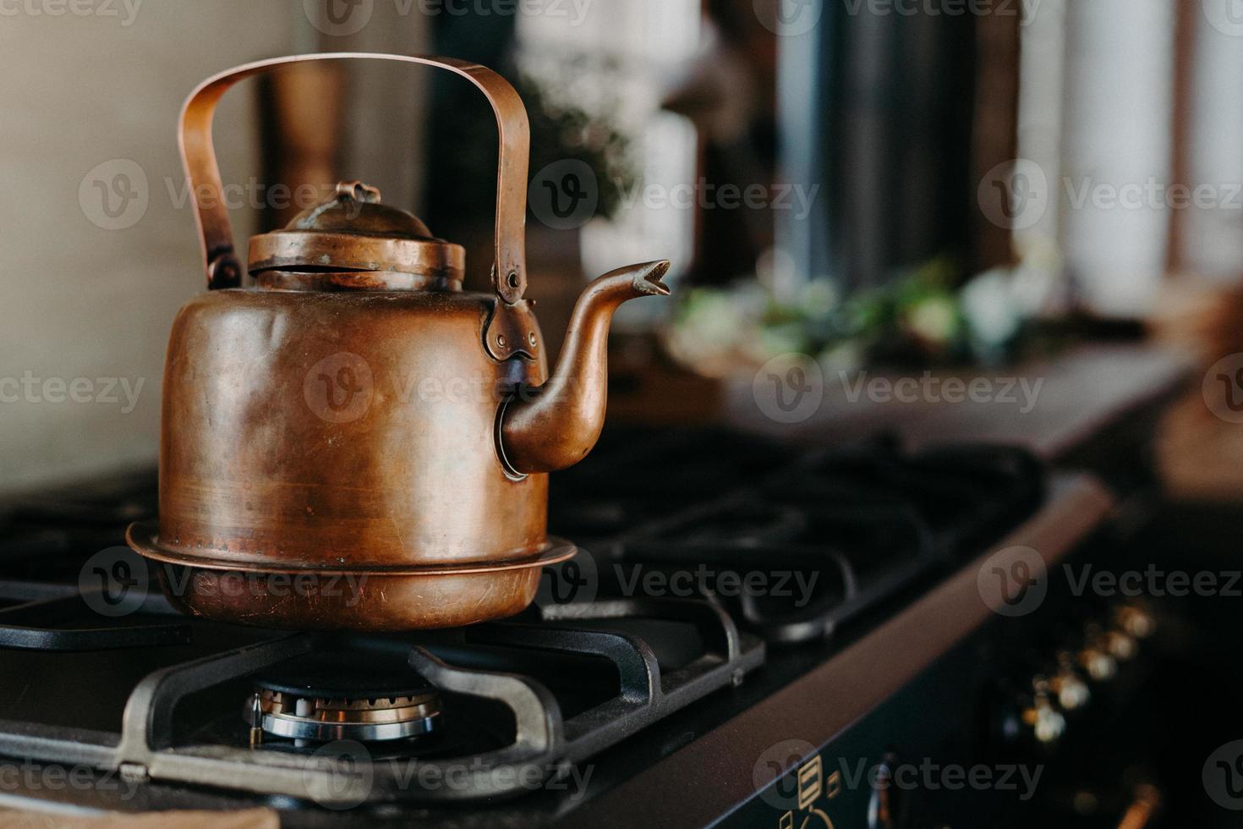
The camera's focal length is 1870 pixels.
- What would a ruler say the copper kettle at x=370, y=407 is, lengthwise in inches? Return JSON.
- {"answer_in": 11.1}
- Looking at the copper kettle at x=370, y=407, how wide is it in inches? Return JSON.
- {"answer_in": 7.9}
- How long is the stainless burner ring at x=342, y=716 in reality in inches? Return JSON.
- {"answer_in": 3.4}
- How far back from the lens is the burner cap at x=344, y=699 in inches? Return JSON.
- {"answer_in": 34.0}
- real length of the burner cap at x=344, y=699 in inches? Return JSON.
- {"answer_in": 3.5}
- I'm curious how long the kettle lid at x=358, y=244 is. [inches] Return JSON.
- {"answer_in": 4.1}
